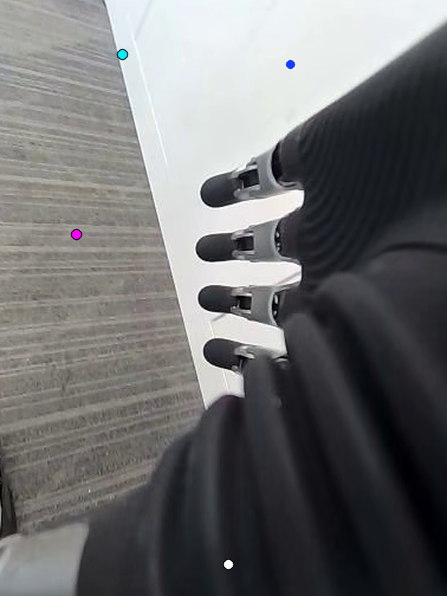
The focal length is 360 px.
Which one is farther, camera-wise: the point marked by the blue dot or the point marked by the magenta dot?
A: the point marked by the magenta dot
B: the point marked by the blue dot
A
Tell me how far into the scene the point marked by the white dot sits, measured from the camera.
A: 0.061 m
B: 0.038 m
A
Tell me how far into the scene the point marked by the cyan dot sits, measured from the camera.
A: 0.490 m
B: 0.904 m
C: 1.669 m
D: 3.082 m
B
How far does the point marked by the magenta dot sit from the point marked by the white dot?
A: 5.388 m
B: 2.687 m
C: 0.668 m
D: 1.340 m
C
